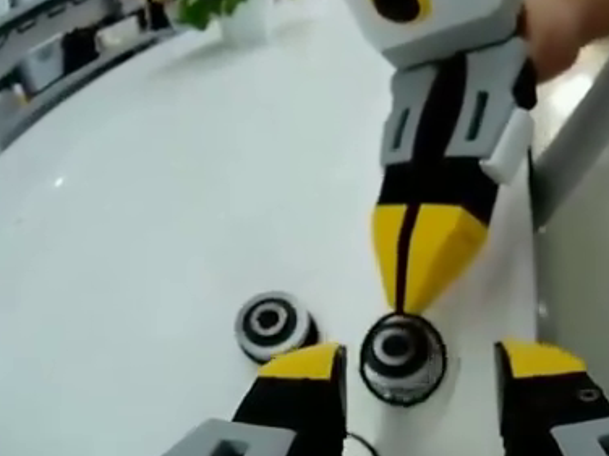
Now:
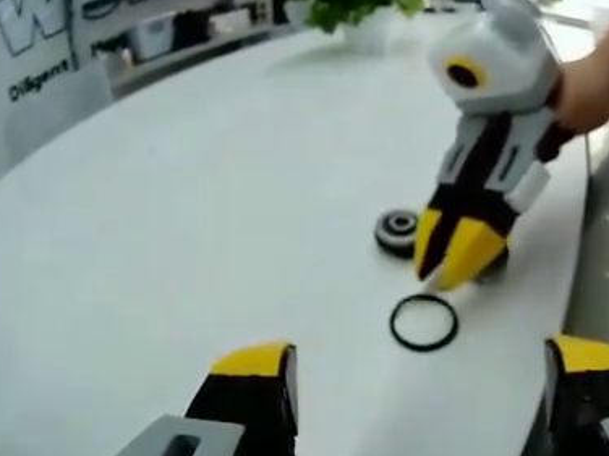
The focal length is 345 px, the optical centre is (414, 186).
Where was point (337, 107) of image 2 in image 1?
[203, 121]
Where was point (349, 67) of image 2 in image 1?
[224, 65]
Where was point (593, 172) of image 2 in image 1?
[535, 163]
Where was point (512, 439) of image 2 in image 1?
out of view
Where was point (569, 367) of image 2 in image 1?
on the gripper
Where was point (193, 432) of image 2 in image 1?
on the gripper
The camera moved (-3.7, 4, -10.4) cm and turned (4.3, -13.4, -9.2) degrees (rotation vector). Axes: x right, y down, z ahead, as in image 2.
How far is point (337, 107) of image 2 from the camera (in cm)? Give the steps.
In image 1: (203, 121)
Lens distortion: too large to triangulate
Depth ≈ 54.2 cm
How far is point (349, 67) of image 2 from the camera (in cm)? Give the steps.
In image 1: (224, 65)
Lens distortion: too large to triangulate
Depth ≈ 76.3 cm
